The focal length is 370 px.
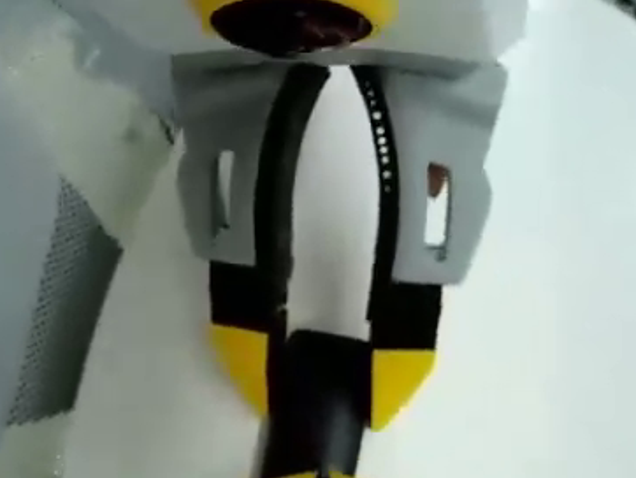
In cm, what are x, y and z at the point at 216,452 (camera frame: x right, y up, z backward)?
(-4.4, -9.0, -13.6)

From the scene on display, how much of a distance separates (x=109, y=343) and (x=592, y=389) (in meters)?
0.251

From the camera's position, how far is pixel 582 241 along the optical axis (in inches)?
7.25

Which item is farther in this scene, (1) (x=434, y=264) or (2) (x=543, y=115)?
(2) (x=543, y=115)

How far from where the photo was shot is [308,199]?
0.190 metres

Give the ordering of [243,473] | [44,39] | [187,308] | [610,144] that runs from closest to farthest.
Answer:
[243,473] < [187,308] < [610,144] < [44,39]

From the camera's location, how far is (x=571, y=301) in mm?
168

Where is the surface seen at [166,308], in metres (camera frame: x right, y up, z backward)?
(-0.072, -0.031, -0.164)

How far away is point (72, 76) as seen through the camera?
0.746 meters

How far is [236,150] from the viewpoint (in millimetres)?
102

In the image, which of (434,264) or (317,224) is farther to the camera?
(317,224)

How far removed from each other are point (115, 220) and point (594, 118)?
120.7 cm

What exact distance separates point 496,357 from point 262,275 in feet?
0.388

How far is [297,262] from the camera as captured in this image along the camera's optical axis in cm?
17.5

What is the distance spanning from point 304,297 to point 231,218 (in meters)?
0.070

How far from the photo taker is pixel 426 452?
5.38 inches

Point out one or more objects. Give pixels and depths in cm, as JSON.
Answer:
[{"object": "remote", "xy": [317, 419], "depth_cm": 12.8}]

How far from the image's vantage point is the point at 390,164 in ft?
0.332
